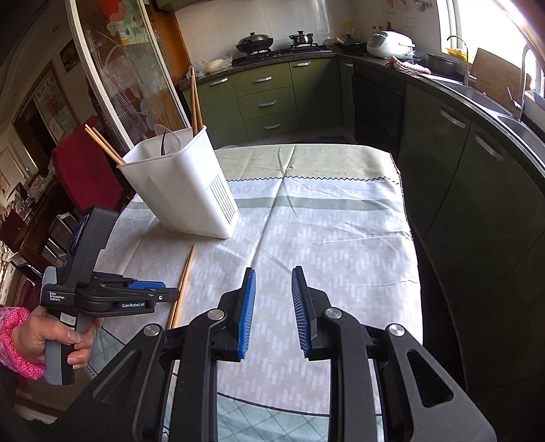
<question>For my depth test, please say which of point (203,118) and point (262,224) is the farther object.</question>
<answer>point (203,118)</answer>
<question>Find the distance between point (348,164) and the camera. Answer in cm. Round it.</question>
<answer>about 36 cm</answer>
<question>I'm trying to figure out how much farther back point (118,245) is than point (227,343). Any idea? Answer in cm. Round it.</question>
<answer>about 30 cm</answer>
<question>I want to know how far point (252,198) is from the camera. Answer in cm. Round it.</question>
<answer>about 36 cm</answer>
